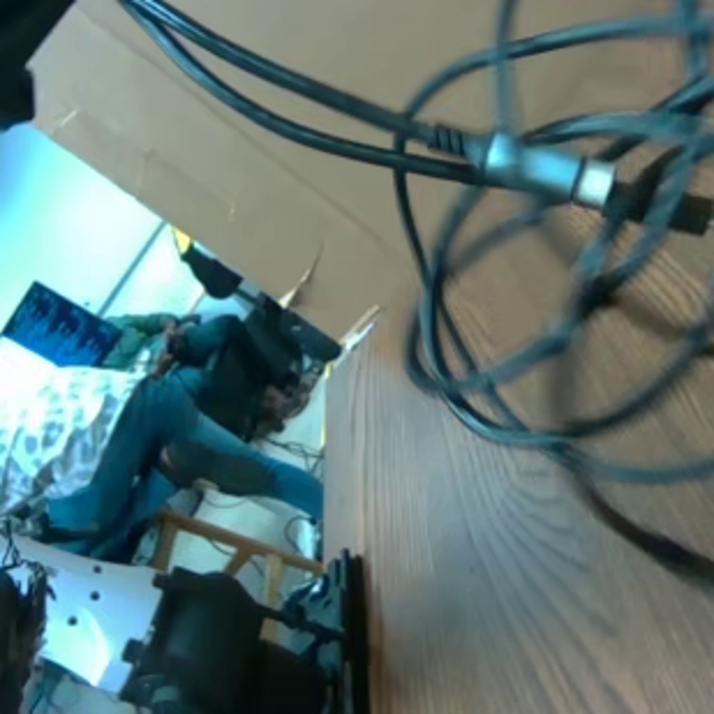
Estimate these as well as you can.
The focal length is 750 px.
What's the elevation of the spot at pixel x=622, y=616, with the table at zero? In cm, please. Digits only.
0.0
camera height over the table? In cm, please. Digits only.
30.3
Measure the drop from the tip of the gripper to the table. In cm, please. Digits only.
25.2
